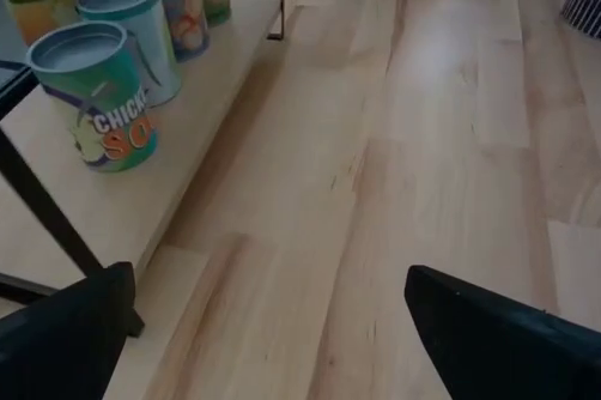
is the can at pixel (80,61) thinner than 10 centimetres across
Yes
